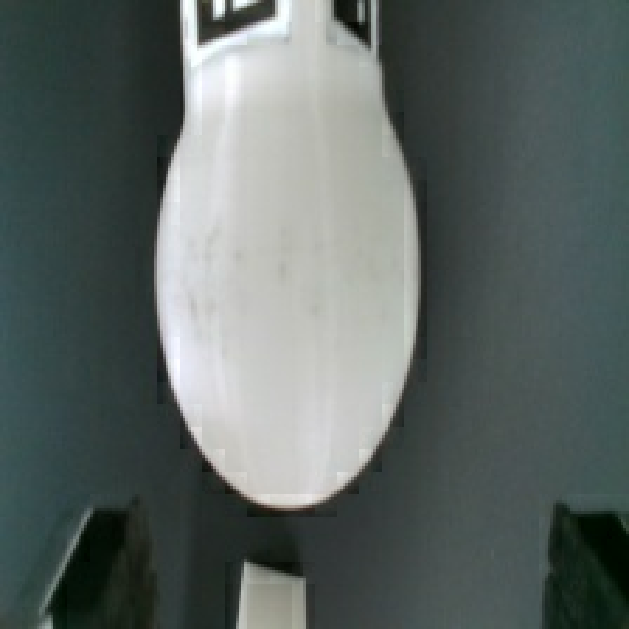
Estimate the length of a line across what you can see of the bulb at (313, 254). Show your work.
Physical size ≈ 5.5 cm
Endpoints: (158, 254), (416, 254)
Size in pixels = 416 - 158 = 258 px
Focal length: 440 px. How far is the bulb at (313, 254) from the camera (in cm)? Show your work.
Distance = focal length × physical size / size in pixels = 440 × 5.5 / 258 = 9.4 cm
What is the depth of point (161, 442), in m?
0.141
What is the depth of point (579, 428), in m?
0.149
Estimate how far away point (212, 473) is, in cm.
14.3
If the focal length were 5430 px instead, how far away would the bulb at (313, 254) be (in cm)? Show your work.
Distance = focal length × physical size / size in pixels = 5430 × 5.5 / 258 = 115.8 cm
